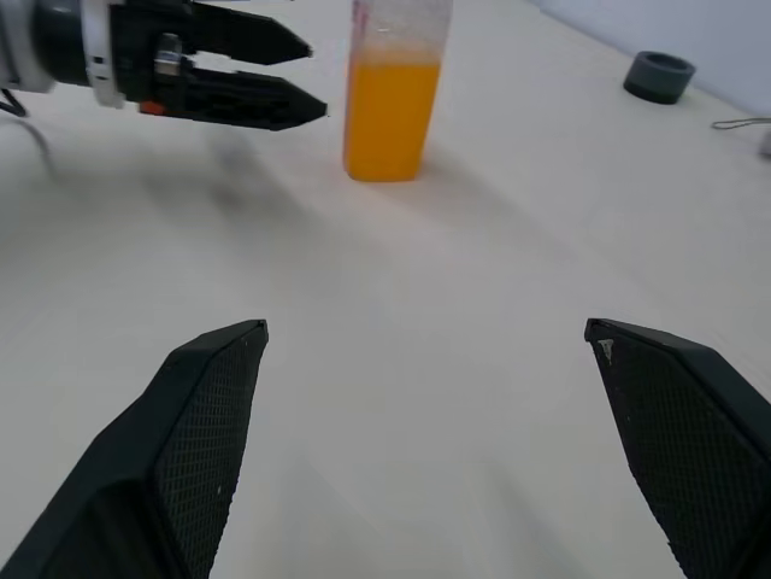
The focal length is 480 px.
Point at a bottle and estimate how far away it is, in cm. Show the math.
Location: (393, 109)
Edge pixels: (347, 86), (435, 93)
Apparent size = √((435 − 347)² + (93 − 86)²) = 88 px
Actual size ≈ 5.6 cm
Distance = focal length × actual size ÷ apparent size = 480 × 5.6 ÷ 88 = 30.5 cm
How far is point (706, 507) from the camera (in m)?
0.07
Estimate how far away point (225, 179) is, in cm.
32.1
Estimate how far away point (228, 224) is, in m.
0.29
